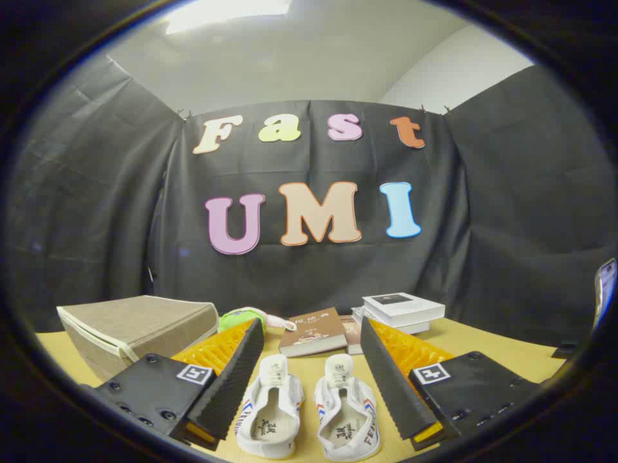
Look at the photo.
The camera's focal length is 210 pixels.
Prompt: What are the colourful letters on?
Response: The colourful letters are on the black cloth backdrop.

Prompt: Depth reading at point (255, 142)? Tell me briefly.
Response: Roughly 100.4 centimetres from the viewpoint.

Prompt: What is the range offset of point (398, 130) behind point (187, 360)? Tell me briefly.
Response: Just about 94.3 centimetres.

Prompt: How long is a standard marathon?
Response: About 42.2 km

Prompt: Could you tell me how far apart point (187, 293) and the brown book seen at (315, 330) really are? Tell me briefly.
Response: Around 72.8 centimetres, point to point.

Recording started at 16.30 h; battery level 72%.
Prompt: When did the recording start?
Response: The recording started at 16.30 h.

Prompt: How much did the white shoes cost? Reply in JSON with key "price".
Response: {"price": "can't tell from the photo"}

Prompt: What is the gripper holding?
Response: The gripper isn't holding anything.

